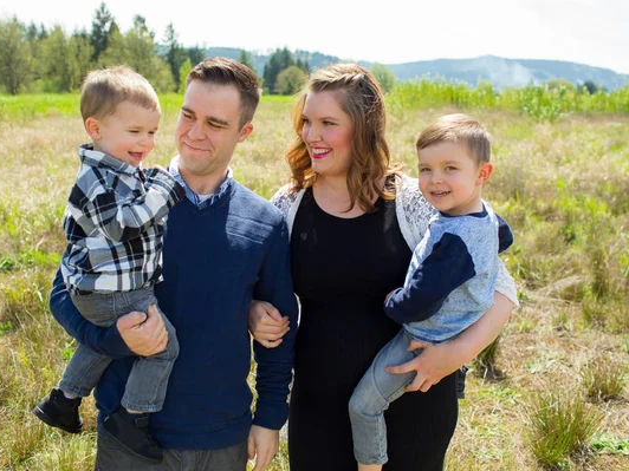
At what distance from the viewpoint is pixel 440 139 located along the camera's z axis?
1938 millimetres

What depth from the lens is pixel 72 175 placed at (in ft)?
27.5

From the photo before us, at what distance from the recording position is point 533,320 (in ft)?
16.0

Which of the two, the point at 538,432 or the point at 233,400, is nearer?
the point at 233,400

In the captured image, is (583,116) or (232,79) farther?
(583,116)

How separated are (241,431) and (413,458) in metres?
0.69

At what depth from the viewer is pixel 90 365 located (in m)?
1.91

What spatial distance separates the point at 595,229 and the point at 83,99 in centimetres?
628

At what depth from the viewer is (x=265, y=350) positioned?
2.05 metres

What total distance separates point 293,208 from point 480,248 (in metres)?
0.75

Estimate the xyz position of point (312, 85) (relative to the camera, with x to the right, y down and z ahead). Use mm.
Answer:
(-8, -612, 2222)

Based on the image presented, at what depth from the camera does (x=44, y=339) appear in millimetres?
3819

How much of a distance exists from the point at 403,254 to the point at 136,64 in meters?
52.2

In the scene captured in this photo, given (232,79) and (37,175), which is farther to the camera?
(37,175)

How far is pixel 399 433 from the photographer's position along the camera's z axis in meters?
2.12

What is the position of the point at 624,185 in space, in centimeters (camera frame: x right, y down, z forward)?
(464, -74, 825)

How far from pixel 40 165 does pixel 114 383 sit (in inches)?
333

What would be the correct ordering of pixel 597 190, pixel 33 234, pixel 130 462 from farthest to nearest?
pixel 597 190 > pixel 33 234 > pixel 130 462

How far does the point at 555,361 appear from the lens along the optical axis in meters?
4.19

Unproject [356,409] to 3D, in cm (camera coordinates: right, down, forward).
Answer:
(16, 65, 203)

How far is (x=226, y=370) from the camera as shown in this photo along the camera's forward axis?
74.1 inches

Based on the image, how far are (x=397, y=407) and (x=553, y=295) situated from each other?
3808 millimetres

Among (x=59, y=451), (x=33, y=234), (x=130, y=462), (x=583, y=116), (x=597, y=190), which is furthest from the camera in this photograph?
(x=583, y=116)
